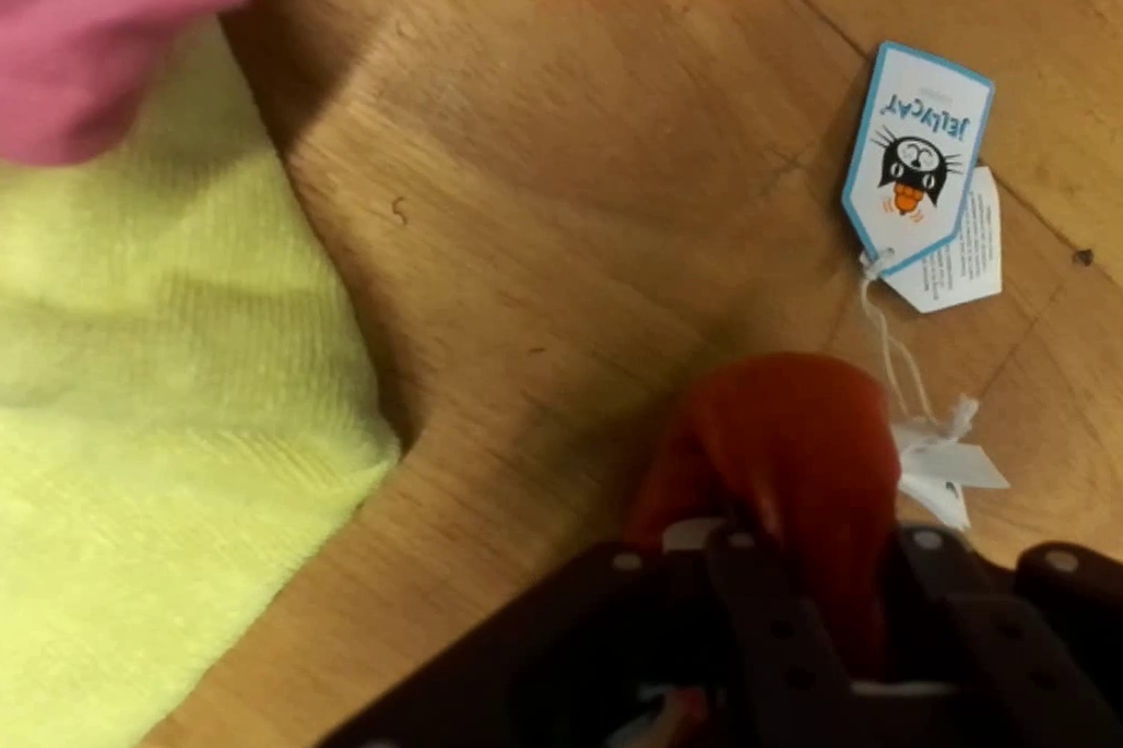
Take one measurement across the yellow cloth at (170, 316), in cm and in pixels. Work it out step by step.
Real span ≈ 13.6 cm
Edge pixels: (170, 63), (170, 712)
Span in pixels = 712 - 63 = 649 px
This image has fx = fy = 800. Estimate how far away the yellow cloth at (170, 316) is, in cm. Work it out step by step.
Depth = focal length × real span / span in pixels = 800 × 13.6 / 649 = 16.8 cm
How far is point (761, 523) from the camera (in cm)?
13.6
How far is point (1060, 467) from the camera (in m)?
0.228
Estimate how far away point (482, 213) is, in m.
0.178
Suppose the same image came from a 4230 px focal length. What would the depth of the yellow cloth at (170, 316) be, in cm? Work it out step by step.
Depth = focal length × real span / span in pixels = 4230 × 13.6 / 649 = 88.6 cm
